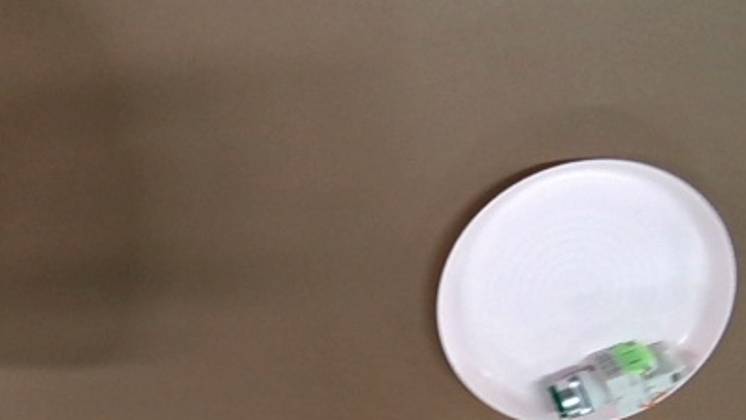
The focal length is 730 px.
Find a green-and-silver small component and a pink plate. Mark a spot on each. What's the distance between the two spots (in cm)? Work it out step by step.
Green-and-silver small component: at (615, 375), depth: about 46.4 cm
Pink plate: at (588, 272), depth: about 46.8 cm
Gap across the image: about 6.8 cm
Depth gap = 46.8 - 46.4 = 0.4 cm
Distance = sqrt(gap across the image^2 + depth gap^2) = sqrt(6.8^2 + 0.4^2) = 6.8 cm
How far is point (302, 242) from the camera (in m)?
0.474
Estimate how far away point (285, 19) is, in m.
0.423
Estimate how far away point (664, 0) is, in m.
0.408
